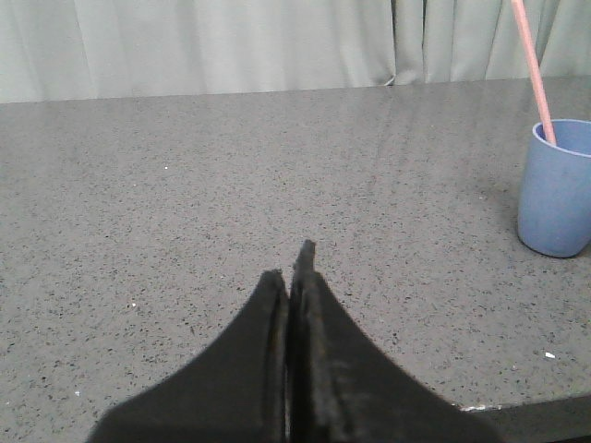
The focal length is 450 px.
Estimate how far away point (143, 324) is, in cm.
34.3
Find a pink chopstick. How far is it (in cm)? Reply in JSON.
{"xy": [540, 96], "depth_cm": 38.7}
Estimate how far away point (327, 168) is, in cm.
56.1
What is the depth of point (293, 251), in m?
0.42
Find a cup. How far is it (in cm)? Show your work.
Position in the image: (555, 198)
Endpoints: (554, 120), (554, 256)
Apparent size = 256 − 120 = 136 px
Real size ≈ 12.0 cm
Distance = focal length × real size / apparent size = 450 × 12.0 / 136 = 39.7 cm
